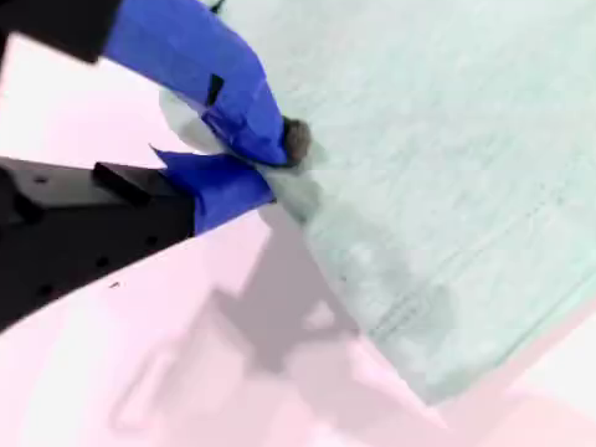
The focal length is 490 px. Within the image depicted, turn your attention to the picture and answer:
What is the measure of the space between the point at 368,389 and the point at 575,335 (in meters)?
0.054

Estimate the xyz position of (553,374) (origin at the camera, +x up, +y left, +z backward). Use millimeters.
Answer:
(-33, -56, -106)

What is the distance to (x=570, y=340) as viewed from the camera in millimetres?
104

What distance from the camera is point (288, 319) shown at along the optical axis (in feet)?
0.492

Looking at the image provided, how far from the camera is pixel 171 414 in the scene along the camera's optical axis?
17.5 centimetres

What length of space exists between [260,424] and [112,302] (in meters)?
0.091

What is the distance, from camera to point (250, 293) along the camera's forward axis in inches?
6.33

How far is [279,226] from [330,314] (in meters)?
0.033

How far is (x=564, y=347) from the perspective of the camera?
105 mm

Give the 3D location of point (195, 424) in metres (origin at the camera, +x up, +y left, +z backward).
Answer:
(-0.068, 0.035, -0.167)

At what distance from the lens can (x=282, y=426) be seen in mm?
146

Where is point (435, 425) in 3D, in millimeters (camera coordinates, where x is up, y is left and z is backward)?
(-49, -34, -119)

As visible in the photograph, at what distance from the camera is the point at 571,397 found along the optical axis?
103 mm

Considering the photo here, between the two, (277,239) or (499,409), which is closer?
(499,409)

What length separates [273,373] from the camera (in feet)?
0.494

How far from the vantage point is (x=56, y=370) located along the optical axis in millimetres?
225

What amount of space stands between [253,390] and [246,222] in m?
0.054

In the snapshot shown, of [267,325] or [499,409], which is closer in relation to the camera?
[499,409]

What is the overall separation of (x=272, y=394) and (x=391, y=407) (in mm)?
40

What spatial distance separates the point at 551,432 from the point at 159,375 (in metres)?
0.131
